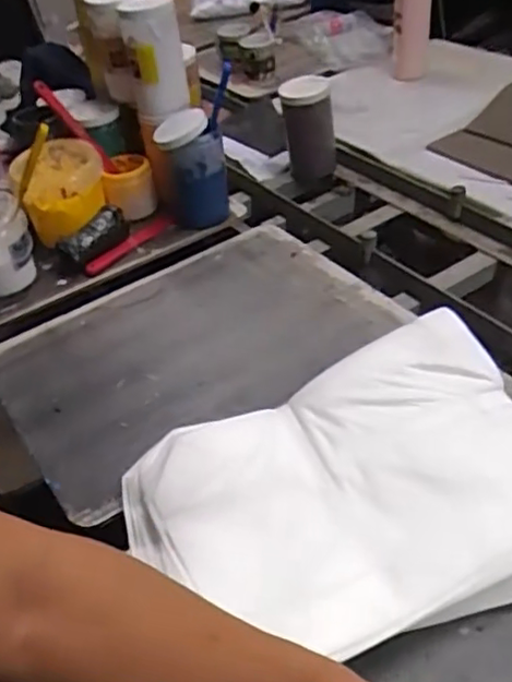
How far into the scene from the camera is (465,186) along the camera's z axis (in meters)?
1.262

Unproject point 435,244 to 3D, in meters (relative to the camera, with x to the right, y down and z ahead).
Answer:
(0.316, -0.169, 1.230)

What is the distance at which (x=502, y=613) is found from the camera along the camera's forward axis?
0.643 metres

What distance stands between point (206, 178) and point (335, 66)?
0.820 m

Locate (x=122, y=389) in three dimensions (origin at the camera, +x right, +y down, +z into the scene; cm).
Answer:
(-18.6, 6.7, 93.7)

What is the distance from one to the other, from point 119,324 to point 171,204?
13.91 inches

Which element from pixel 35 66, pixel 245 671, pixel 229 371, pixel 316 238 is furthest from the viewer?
pixel 35 66

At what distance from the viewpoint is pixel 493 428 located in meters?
0.739

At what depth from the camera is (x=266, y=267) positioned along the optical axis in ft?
3.826

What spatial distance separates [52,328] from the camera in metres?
1.093

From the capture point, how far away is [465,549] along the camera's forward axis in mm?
650

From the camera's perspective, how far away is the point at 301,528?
0.698 m

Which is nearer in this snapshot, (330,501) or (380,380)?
(330,501)

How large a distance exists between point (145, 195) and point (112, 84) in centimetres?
22.4

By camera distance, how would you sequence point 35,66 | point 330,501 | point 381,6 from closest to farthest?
point 330,501 → point 35,66 → point 381,6

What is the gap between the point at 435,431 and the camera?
2.473 feet

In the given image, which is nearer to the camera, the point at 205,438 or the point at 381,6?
the point at 205,438

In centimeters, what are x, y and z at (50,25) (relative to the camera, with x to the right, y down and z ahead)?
(-76.1, -116.4, 256.1)

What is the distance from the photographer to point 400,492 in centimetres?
71.5

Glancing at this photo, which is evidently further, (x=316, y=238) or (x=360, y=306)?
(x=316, y=238)

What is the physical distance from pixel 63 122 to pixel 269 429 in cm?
77.2

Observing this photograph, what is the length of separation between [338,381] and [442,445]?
0.472ft

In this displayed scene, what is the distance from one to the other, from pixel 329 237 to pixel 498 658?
77.6cm
